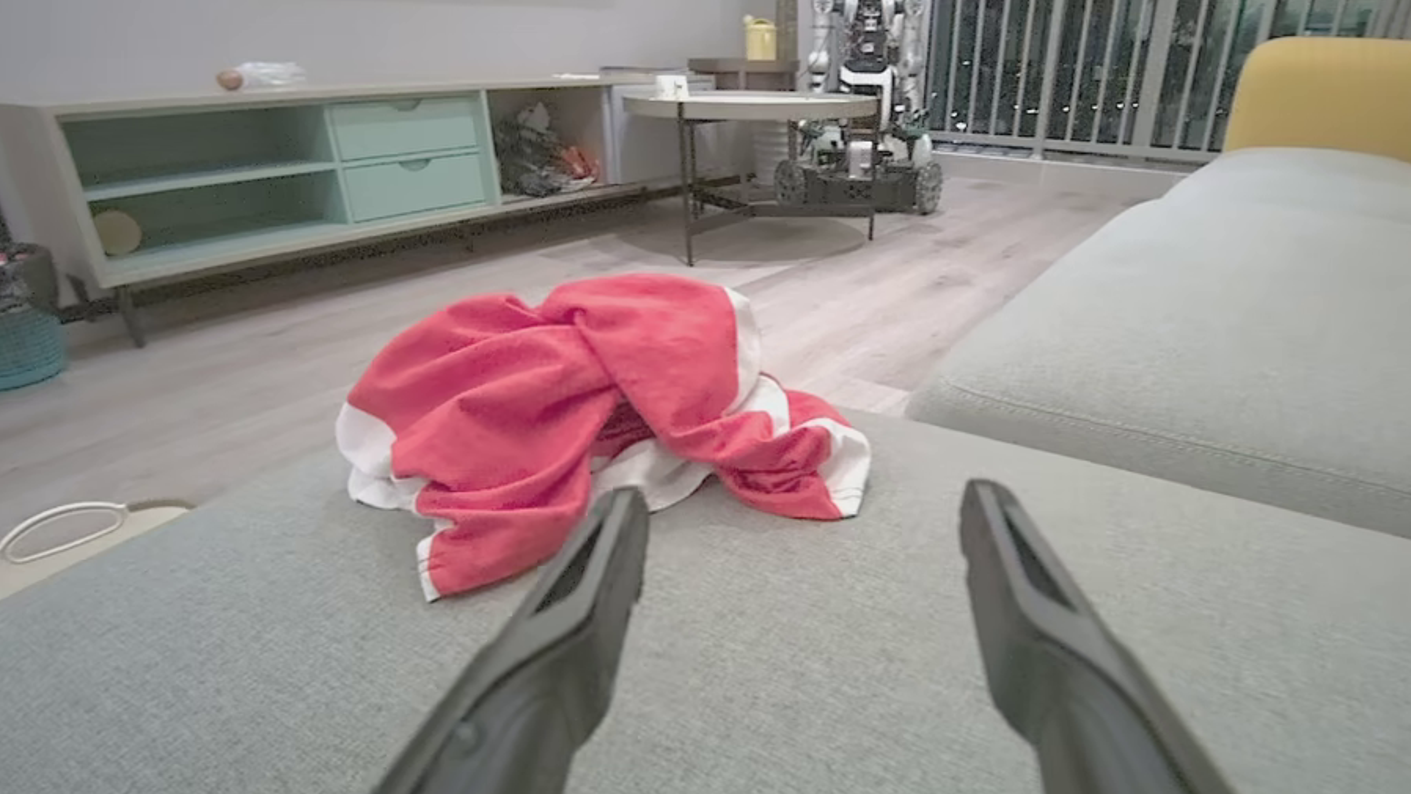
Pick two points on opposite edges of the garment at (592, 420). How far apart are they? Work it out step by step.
True size ≈ 23.8 cm
Endpoints: (349, 470), (780, 383)
Size in the image = √((780 − 349)² + (470 − 383)²) = 440 px
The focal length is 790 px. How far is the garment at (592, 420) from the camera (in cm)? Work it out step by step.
Distance from the camera = focal length × true size / size in the image = 790 × 23.8 / 440 = 42.7 cm
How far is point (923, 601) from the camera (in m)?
0.326
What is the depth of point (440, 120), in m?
2.133
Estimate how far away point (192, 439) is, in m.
1.325
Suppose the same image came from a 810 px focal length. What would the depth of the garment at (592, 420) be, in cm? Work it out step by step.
Distance from the camera = focal length × true size / size in the image = 810 × 23.8 / 440 = 43.8 cm
